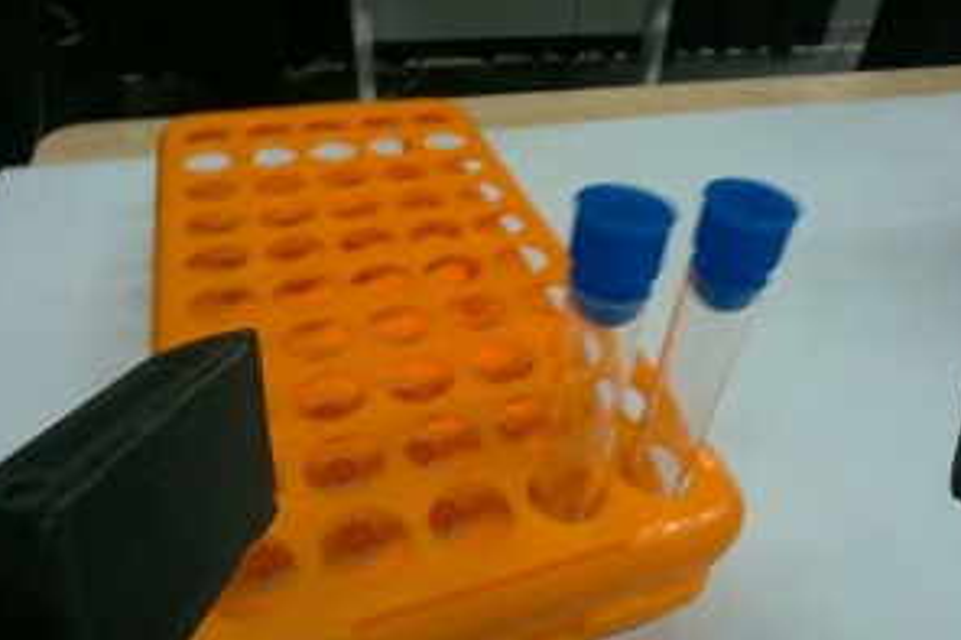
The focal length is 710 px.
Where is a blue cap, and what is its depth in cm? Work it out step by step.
Pixel: (748, 216)
Edges: (729, 309), (756, 182)
Apparent size = sqrt((756 - 729)^2 + (309 - 182)^2) = 130 px
True size: about 2.2 cm
Depth = focal length * true size / apparent size = 710 * 2.2 / 130 = 12.0 cm
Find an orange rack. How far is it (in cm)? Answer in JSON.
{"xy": [355, 238], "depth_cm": 23.3}
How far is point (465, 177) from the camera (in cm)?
26.9
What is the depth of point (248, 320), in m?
0.20
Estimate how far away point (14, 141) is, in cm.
117.2
